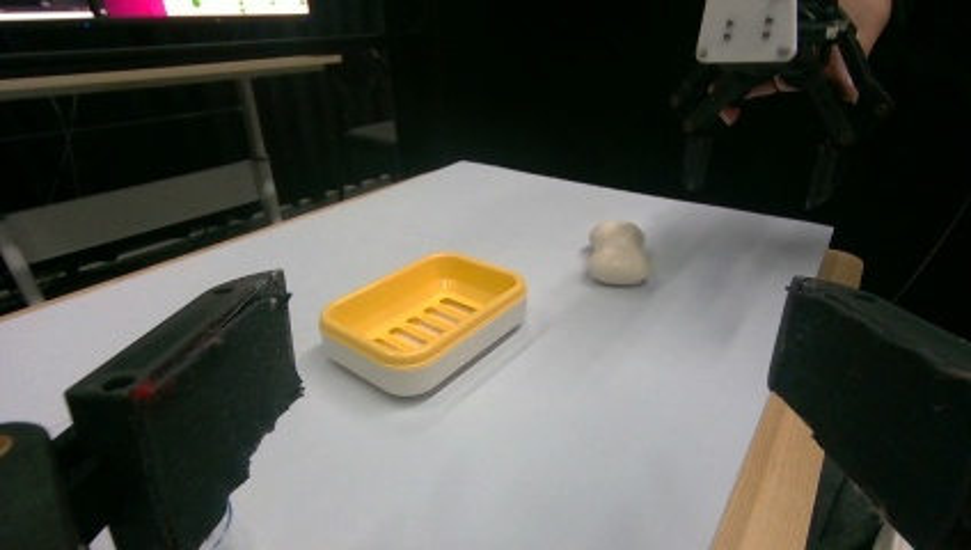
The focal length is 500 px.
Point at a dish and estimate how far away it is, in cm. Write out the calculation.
Position in the image: (424, 319)
Endpoints: (341, 367), (522, 277)
Size in pixels = √((522 − 341)² + (367 − 277)²) = 202 px
Real size ≈ 13.7 cm
Distance = focal length × real size / size in pixels = 500 × 13.7 / 202 = 33.9 cm
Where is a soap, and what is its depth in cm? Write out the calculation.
Position in the image: (619, 250)
Endpoints: (589, 253), (646, 253)
Size in pixels = 646 − 589 = 57 px
Real size ≈ 4.7 cm
Distance = focal length × real size / size in pixels = 500 × 4.7 / 57 = 41.2 cm
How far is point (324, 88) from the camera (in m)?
2.303
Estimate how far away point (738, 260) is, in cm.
46.1
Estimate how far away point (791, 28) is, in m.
0.266
